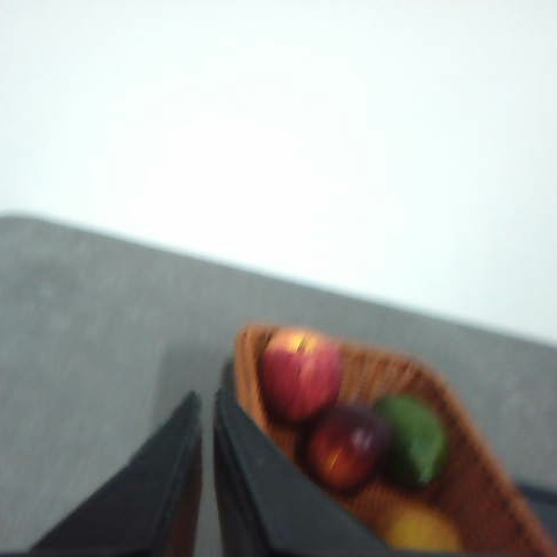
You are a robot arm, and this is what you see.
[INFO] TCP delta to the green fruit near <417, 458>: right by 15.3 centimeters, then down by 19.1 centimeters, then forward by 21.5 centimeters
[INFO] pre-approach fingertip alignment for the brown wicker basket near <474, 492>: right by 18.9 centimeters, then down by 20.6 centimeters
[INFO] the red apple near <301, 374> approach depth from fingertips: 26.2 centimeters
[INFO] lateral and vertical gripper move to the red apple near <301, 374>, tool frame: right by 7.3 centimeters, then down by 14.7 centimeters
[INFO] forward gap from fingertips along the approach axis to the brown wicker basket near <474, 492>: 19.7 centimeters
